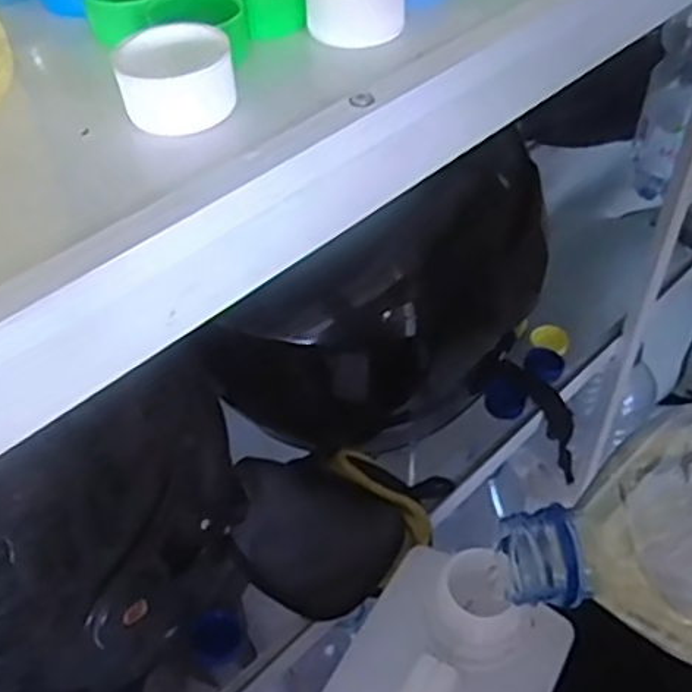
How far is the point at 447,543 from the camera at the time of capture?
2.641 ft

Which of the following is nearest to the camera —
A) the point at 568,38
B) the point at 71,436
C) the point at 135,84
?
the point at 135,84

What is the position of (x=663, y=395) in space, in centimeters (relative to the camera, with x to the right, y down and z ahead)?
(41.7, 6.5, 107.1)

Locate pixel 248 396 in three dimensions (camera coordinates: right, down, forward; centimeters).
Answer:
(-6.6, 3.5, 55.8)

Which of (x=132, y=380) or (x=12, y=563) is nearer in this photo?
(x=12, y=563)

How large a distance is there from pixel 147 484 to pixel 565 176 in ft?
2.720

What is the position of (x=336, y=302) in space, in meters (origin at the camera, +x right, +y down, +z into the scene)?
(-0.006, -0.027, 0.510)

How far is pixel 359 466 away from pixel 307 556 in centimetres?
7.5

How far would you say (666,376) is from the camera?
107.5 centimetres

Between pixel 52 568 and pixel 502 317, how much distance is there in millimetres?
307

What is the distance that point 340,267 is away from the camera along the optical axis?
0.510m

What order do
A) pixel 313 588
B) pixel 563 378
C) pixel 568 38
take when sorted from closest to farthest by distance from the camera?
pixel 568 38 → pixel 313 588 → pixel 563 378

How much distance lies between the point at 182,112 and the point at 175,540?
249 mm

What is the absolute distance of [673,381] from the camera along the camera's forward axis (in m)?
1.074

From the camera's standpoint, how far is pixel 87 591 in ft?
1.255

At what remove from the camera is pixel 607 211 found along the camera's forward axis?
3.549 feet

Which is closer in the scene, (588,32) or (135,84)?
(135,84)

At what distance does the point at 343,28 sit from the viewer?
10.98 inches

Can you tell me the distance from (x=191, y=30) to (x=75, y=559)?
246 mm

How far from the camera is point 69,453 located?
376mm

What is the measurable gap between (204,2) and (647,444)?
0.214 metres

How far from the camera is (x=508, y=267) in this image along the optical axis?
20.69 inches

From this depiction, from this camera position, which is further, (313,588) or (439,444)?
(439,444)
